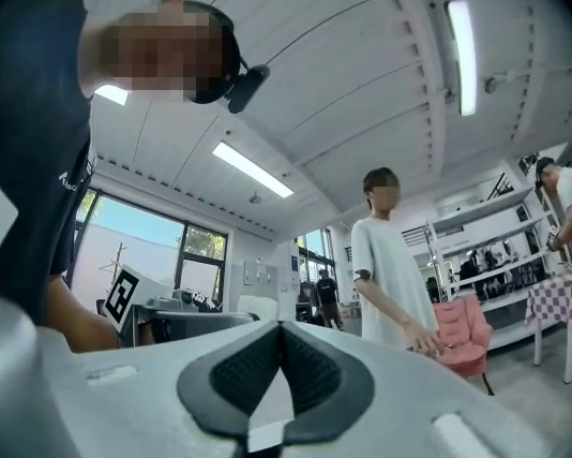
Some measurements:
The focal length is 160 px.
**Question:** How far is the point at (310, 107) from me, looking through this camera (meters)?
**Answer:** 1.55 metres.

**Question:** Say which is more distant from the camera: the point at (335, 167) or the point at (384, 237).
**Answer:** The point at (335, 167).

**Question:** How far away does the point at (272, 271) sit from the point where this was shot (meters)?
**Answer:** 3.38 metres.

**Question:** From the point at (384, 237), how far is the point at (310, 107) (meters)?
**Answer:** 1.60 metres.

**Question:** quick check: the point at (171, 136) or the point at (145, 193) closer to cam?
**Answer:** The point at (171, 136).

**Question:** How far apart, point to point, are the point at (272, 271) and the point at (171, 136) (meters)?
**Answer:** 2.96 metres.

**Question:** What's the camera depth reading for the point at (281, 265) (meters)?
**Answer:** 4.27 metres.

